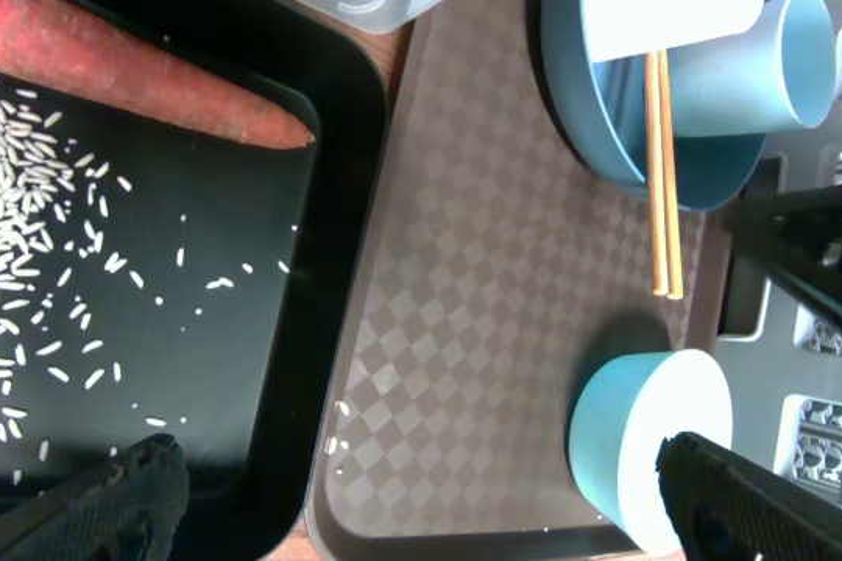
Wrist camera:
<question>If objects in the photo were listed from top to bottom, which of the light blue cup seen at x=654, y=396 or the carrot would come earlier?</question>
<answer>The carrot</answer>
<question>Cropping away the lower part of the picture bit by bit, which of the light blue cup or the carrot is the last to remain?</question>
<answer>The carrot</answer>
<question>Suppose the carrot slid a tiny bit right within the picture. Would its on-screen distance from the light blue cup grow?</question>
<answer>No</answer>
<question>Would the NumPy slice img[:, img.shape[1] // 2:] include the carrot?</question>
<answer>No</answer>
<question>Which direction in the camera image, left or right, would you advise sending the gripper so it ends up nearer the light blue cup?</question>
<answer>Right</answer>
